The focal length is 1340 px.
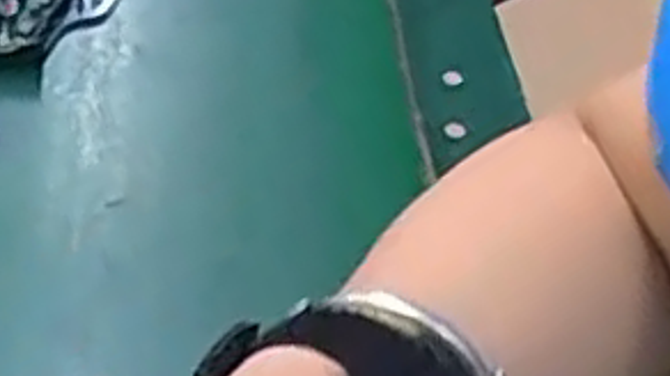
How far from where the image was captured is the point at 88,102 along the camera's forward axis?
21.98 inches

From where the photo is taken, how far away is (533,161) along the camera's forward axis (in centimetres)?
38.0

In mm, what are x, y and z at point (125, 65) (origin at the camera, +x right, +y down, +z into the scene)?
(-91, -53, 579)

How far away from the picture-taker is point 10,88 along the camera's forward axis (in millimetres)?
559

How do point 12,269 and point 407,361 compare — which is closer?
point 407,361

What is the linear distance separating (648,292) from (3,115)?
0.284m

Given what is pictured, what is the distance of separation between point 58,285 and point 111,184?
0.056m

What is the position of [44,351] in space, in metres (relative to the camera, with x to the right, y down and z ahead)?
(-0.098, 0.055, 0.453)

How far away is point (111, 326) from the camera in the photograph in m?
0.473

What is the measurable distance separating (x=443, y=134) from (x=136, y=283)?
157 millimetres

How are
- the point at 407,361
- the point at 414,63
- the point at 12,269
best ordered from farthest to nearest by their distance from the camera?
the point at 414,63, the point at 12,269, the point at 407,361

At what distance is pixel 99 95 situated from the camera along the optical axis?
0.561 metres

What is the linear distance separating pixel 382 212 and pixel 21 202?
157 millimetres

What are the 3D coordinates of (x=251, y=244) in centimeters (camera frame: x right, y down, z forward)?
(-3.3, 2.2, 53.5)

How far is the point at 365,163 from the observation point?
0.605m

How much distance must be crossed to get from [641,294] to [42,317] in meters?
0.208

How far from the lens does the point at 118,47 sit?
58.6cm

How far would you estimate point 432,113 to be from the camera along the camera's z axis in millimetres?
589

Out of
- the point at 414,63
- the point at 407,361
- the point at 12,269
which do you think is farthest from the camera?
the point at 414,63

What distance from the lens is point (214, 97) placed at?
588 millimetres

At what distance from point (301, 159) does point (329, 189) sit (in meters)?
0.018

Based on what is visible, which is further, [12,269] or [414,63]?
[414,63]
